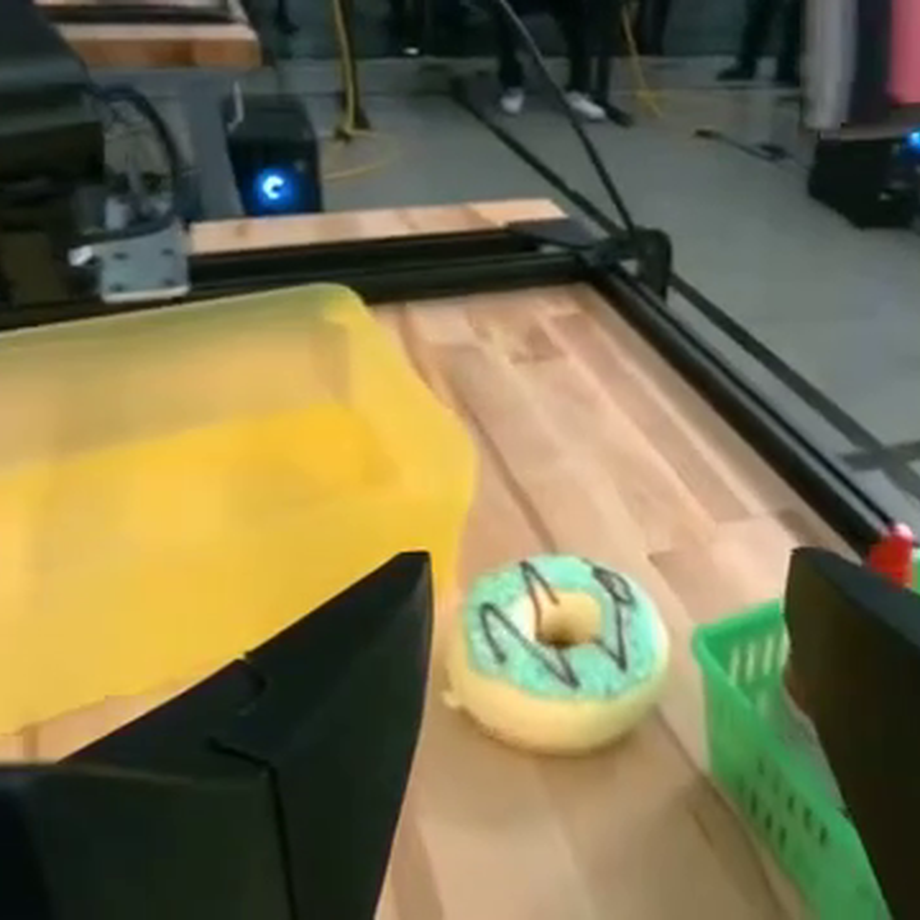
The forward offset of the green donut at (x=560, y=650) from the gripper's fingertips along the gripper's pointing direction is 161 millimeters.
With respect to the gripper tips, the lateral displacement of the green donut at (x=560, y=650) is 7 millimeters to the left.
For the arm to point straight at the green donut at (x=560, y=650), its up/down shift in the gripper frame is 118 millimeters down.
